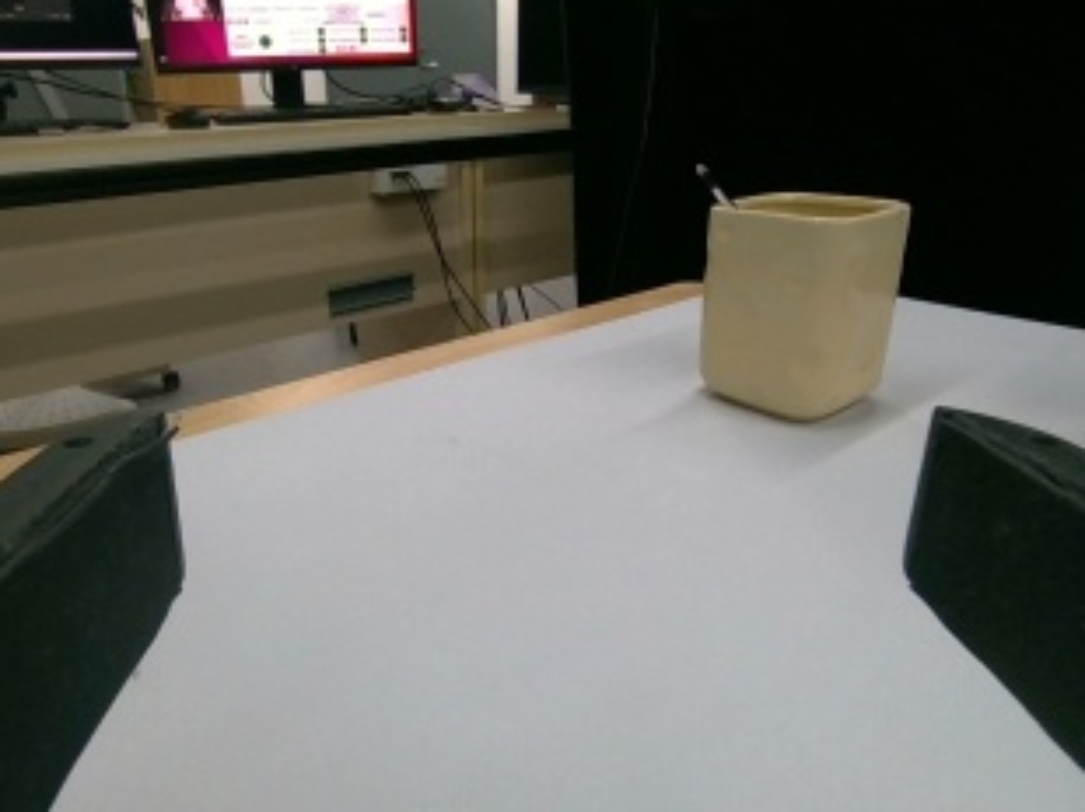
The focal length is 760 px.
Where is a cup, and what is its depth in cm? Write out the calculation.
Pixel: (799, 299)
Opposite edges: (705, 285), (891, 319)
Size in pixels = √((891 − 705)² + (319 − 285)²) = 189 px
Physical size ≈ 9.8 cm
Distance = focal length × physical size ÷ size in pixels = 760 × 9.8 ÷ 189 = 39.4 cm
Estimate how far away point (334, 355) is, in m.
2.28
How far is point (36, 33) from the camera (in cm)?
146.1
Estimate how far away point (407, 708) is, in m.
0.23
